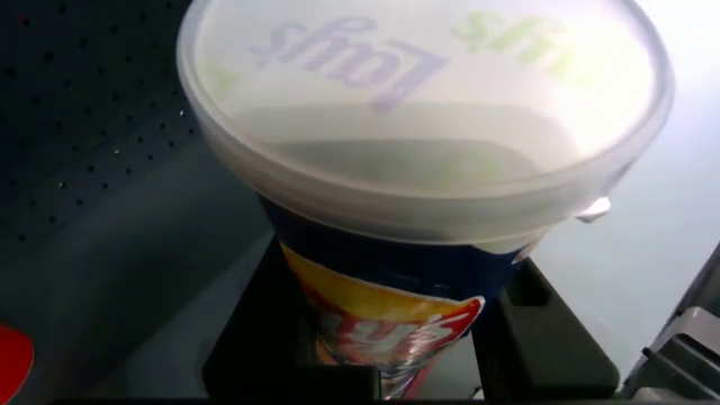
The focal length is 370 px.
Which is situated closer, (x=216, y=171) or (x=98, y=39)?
(x=98, y=39)

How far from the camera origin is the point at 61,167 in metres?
0.319

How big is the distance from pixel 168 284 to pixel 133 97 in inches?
6.95

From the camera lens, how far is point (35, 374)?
0.264 m

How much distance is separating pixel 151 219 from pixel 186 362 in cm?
14.6

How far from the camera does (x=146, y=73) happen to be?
0.336 m

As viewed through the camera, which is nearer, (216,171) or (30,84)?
(30,84)

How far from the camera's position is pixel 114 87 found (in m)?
0.320

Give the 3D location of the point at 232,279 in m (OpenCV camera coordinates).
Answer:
(-0.105, 0.058, 0.307)

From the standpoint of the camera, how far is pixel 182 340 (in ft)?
0.910

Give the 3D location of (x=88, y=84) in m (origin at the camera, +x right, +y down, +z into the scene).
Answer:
(-0.224, -0.105, 0.303)

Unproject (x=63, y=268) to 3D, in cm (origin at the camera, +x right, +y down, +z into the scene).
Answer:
(-25.3, 5.0, 31.5)

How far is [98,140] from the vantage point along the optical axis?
332 mm

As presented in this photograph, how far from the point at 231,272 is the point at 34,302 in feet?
0.513

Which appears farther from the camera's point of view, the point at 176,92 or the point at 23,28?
the point at 176,92

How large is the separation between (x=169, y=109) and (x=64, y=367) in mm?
242

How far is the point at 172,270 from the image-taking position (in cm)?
31.3

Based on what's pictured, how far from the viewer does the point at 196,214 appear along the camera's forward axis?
349 mm

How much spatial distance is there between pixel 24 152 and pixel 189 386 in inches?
9.01

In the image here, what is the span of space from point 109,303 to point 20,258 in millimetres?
103

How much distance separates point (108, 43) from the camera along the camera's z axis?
30.0 centimetres
